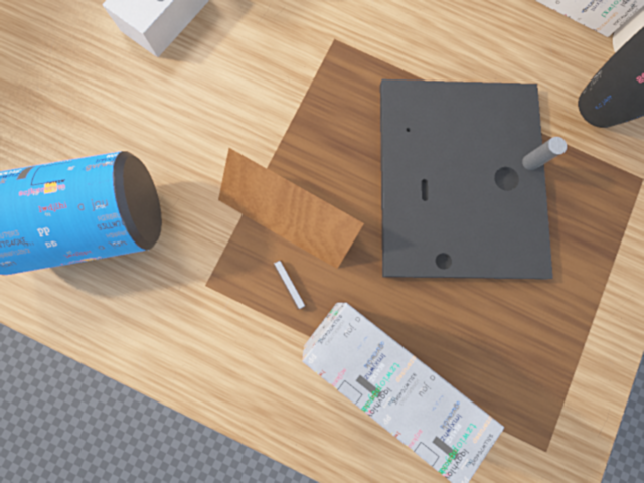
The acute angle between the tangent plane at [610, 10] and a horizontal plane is 90°.
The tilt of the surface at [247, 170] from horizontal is 52°.
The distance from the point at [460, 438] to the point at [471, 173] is 206 mm.
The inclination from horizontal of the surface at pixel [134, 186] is 90°.
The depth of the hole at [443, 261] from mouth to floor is 8 mm.
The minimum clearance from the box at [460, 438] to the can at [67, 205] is 137 mm.
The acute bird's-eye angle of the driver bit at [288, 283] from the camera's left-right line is 60°.
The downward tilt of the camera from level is 81°.
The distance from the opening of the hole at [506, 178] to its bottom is 8 mm.
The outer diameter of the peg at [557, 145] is 14 mm.
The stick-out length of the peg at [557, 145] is 37 mm.
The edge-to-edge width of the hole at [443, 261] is 14 mm.
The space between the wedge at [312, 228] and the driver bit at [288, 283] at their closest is 17 mm.
